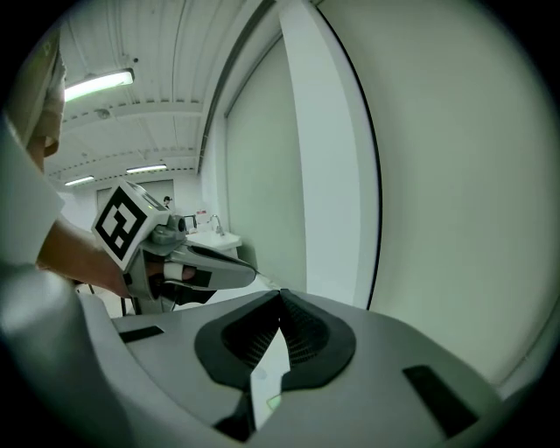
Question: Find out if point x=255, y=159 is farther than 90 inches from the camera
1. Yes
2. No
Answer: 2. No

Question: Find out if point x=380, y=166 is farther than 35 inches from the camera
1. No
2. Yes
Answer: 1. No

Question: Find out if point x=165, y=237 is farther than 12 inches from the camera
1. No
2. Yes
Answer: 1. No

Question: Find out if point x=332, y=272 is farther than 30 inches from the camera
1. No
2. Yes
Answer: 1. No

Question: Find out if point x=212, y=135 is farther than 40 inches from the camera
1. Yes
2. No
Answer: 1. Yes

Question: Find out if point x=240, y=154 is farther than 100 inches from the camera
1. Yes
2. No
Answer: 2. No

